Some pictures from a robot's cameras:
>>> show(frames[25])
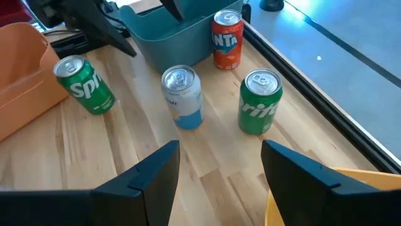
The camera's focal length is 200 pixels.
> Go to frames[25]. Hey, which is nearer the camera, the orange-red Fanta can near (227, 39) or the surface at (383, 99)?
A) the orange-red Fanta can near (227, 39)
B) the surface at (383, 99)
A) the orange-red Fanta can near (227, 39)
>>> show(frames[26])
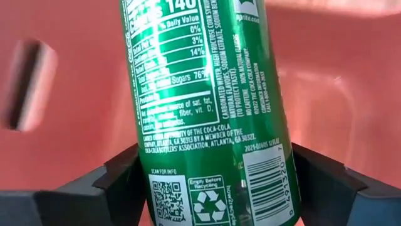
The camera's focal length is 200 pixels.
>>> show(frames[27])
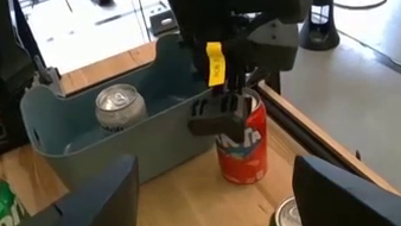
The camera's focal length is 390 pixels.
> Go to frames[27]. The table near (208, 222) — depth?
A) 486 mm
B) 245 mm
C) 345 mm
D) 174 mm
A) 486 mm
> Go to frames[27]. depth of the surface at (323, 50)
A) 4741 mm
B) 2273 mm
B) 2273 mm
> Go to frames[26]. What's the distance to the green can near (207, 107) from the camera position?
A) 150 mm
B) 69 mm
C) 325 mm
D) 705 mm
B) 69 mm
